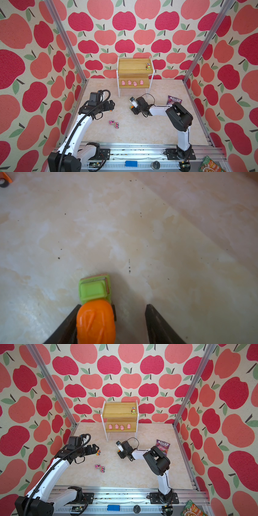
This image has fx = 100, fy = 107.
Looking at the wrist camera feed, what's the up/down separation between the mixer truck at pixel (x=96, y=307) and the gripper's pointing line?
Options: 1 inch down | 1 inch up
1 inch up
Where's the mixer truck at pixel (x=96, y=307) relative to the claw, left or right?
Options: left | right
left
